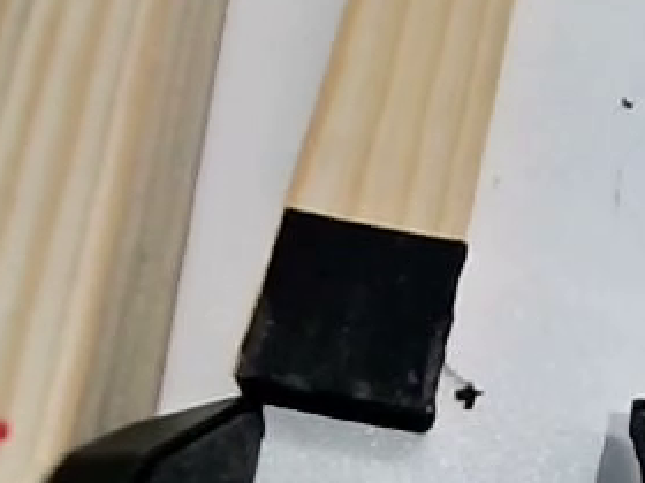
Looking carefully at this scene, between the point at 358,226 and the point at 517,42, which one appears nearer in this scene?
the point at 358,226

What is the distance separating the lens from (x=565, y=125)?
130mm

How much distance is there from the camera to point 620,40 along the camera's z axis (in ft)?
0.451

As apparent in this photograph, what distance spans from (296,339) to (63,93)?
5.3 centimetres

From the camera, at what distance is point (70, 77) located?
0.122m

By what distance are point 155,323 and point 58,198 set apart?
0.072 feet

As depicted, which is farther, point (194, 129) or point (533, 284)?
point (194, 129)

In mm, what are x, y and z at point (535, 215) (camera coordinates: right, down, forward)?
(37, -5, 121)

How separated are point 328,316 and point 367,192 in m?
0.022

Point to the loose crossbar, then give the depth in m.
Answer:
(420, 58), 0.126 m

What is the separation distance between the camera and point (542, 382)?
0.346 feet

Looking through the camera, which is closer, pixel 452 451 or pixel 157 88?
pixel 452 451

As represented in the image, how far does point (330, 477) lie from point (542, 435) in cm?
3.3

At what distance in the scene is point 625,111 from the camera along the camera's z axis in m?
0.130

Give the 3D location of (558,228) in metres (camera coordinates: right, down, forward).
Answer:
(0.041, -0.003, 0.119)

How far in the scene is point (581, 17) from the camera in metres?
0.141

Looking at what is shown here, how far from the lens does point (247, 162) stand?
0.136 metres

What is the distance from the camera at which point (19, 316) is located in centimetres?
10.2
